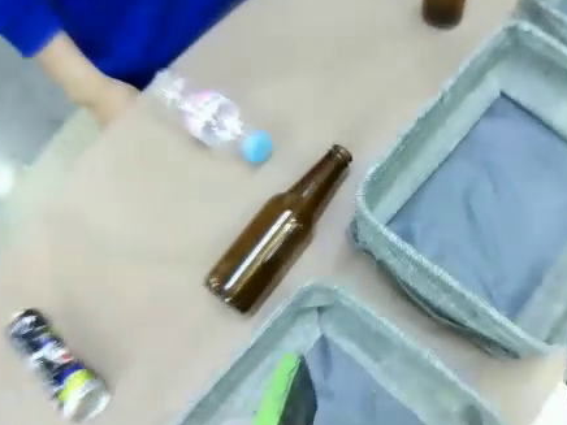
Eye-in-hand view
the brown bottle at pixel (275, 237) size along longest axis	0.186 metres
